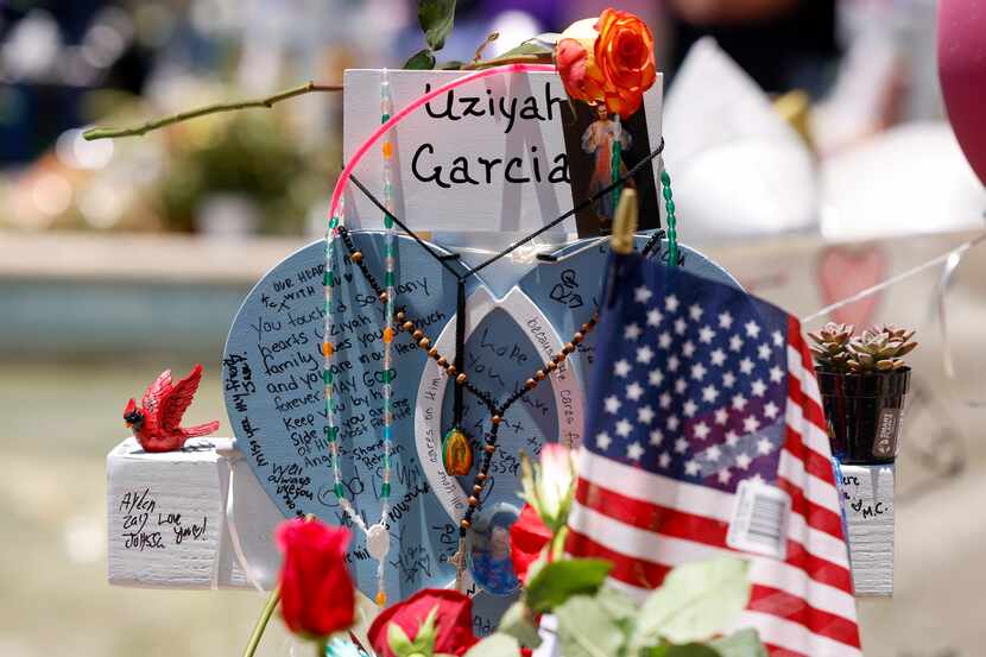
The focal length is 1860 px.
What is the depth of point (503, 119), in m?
1.34
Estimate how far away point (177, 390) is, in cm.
136.6
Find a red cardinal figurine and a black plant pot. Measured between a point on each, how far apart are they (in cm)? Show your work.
Red cardinal figurine: at (165, 414), depth ≈ 137.5 cm
Black plant pot: at (864, 414), depth ≈ 132.1 cm
Offset across the image ≈ 50.6 cm
Depth offset = 137.5 − 132.1 = 5.4 cm
Distance = √(offset across the image² + depth offset²) = √(50.6² + 5.4²) = 50.9 cm
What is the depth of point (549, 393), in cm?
133.8
